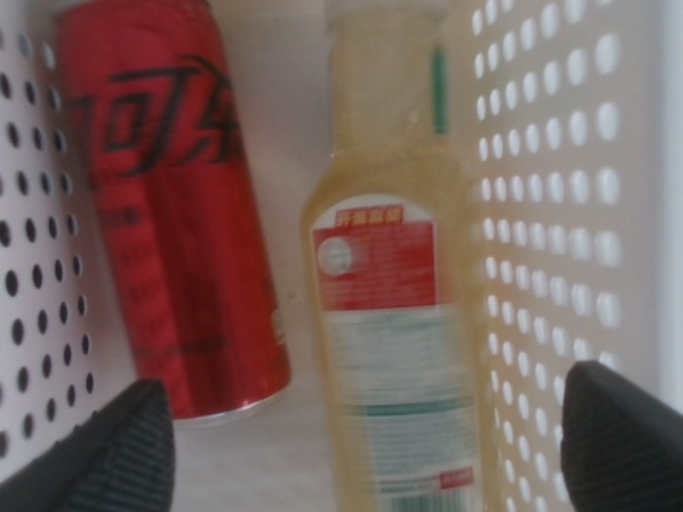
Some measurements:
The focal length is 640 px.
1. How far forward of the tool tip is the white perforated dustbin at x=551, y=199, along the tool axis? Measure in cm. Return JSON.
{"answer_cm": 9.2}
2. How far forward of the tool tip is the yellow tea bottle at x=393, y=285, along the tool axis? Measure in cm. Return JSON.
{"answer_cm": 8.6}
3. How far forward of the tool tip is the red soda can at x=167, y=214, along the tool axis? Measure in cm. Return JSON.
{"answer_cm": 10.6}
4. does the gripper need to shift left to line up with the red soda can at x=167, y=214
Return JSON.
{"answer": true}
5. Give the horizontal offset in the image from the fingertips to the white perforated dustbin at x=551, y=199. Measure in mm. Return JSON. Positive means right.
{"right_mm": 57}
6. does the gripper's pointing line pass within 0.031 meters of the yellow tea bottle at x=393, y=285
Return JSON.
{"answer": true}
